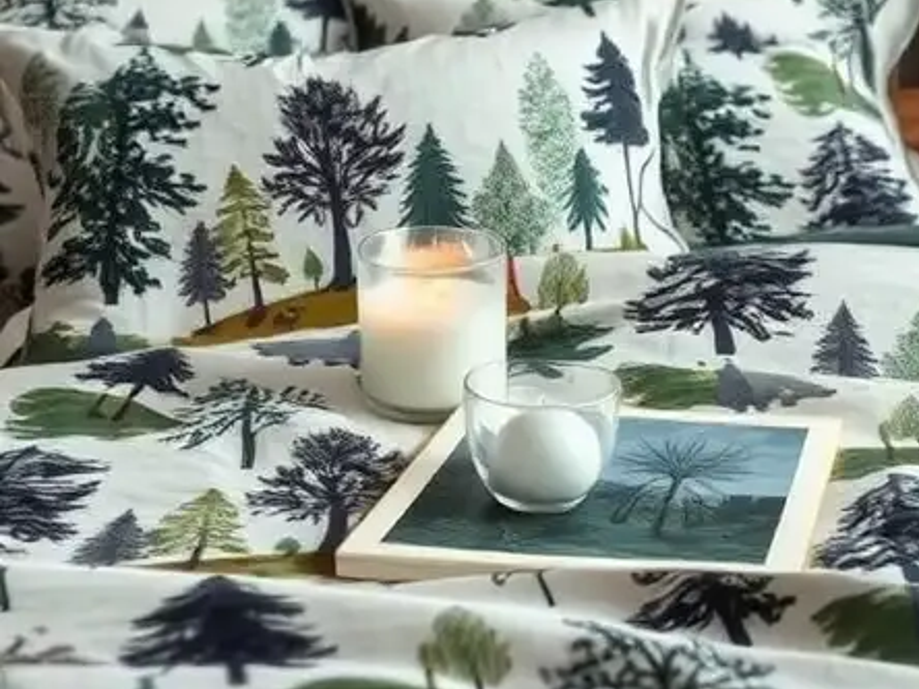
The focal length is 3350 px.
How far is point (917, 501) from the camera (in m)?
2.421
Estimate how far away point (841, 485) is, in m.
2.472
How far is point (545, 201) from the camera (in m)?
2.954
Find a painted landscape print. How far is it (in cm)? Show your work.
Pixel: (630, 501)
Edge pixels: (390, 530), (791, 478)
Span in the image = sqrt((791 - 390)**2 + (530 - 478)**2) = 404 px
Actual span ~ 29.5 cm
Distance from the camera = focal length * actual span / span in the image = 3350 * 29.5 / 404 = 244.6 cm
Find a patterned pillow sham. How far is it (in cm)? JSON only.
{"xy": [731, 92], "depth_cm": 320.8}
